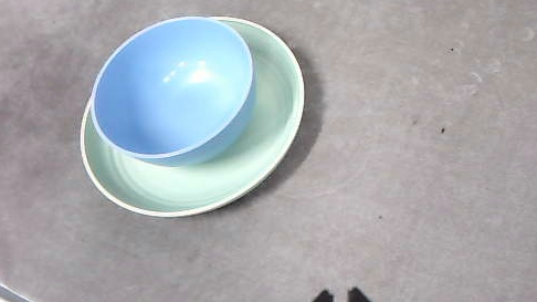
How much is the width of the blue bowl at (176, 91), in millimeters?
134 millimeters
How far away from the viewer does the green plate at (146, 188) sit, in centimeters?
43.1 centimeters
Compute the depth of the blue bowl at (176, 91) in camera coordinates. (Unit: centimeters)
45.1 centimeters
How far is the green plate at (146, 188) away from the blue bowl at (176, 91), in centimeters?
9.2 centimeters
